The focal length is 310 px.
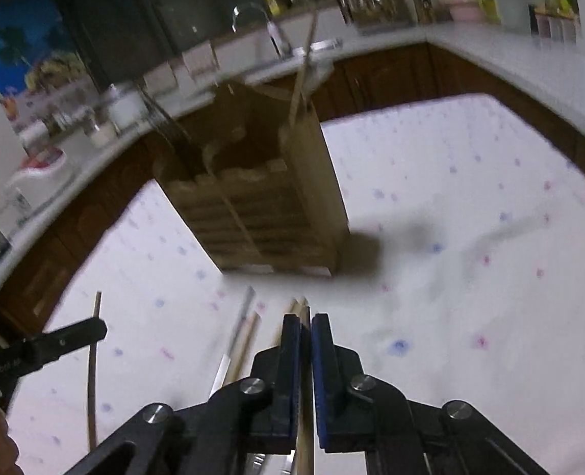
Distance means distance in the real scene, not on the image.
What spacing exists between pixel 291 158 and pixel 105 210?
128.4 cm

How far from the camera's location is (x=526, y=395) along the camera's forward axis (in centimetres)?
13.8

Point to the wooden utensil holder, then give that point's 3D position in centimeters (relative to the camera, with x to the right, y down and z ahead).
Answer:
(264, 209), at (-2.3, -2.3, 25.8)

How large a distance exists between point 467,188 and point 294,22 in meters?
1.62

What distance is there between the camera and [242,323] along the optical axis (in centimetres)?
28.0

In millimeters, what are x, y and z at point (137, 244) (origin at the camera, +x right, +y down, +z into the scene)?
(-262, 11, 488)

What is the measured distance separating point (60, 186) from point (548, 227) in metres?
1.50

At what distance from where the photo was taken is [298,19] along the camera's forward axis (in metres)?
1.42

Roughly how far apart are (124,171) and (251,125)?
1331 millimetres

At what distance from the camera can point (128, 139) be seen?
1.38 m

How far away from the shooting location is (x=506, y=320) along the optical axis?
0.598 feet

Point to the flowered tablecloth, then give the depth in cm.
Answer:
(499, 300), 19.6 cm

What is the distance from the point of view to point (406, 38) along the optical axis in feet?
3.28

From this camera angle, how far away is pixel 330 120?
1277mm

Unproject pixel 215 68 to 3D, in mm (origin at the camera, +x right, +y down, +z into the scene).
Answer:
(-471, -1031, 1676)

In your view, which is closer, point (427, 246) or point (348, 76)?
point (427, 246)

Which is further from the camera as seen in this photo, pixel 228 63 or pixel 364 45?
pixel 228 63

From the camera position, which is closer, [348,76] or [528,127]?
[528,127]

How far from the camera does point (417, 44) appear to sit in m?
0.99
